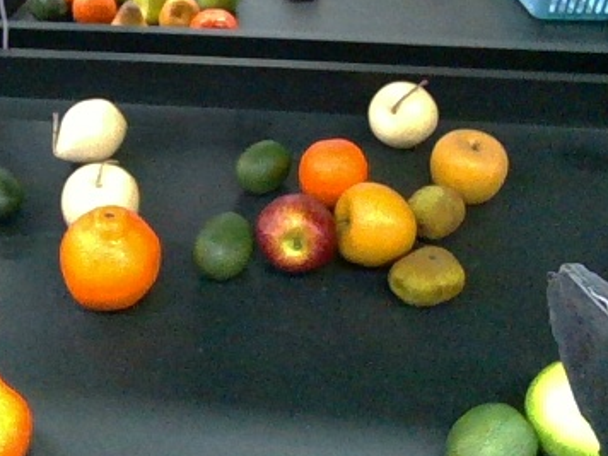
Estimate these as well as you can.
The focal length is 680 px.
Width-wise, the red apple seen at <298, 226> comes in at 8 cm.
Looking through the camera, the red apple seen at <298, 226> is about 66 cm away.
